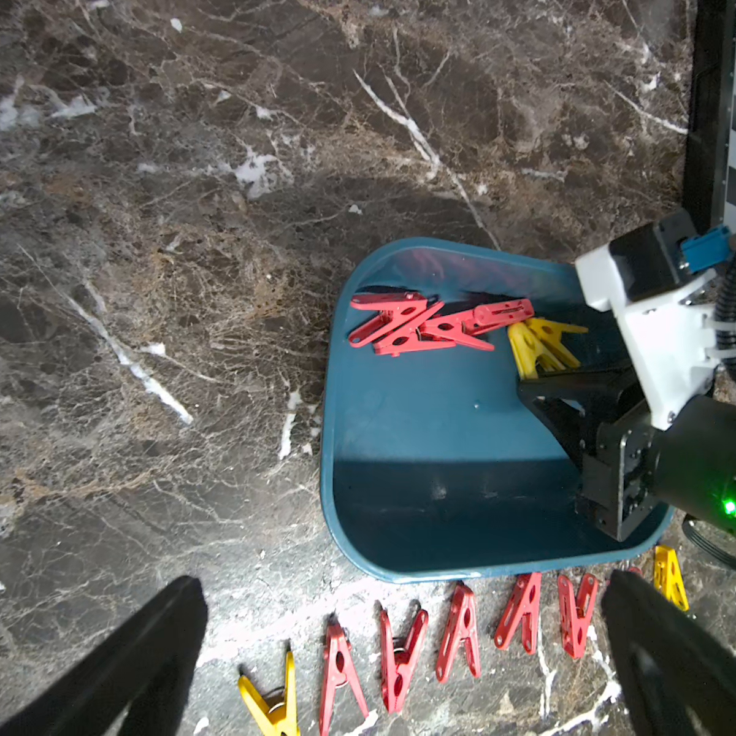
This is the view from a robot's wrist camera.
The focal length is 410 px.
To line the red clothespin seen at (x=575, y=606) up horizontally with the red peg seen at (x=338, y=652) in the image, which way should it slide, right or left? left
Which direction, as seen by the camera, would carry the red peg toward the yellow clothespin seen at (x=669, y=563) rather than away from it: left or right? right
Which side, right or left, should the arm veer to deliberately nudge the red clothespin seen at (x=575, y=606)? right
